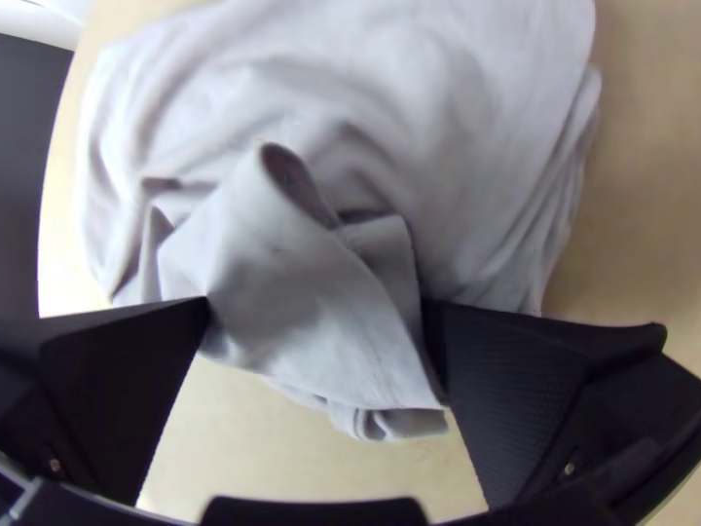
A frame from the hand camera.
I need to know if the t-shirt near (286, 82) is closer than 3in to the camera. True or false? False
What is the distance between the camera and the spot at (345, 342)? No need to be exact. 4in
What's the distance to the spot at (72, 191) from the camera position? No need to be exact. 11in
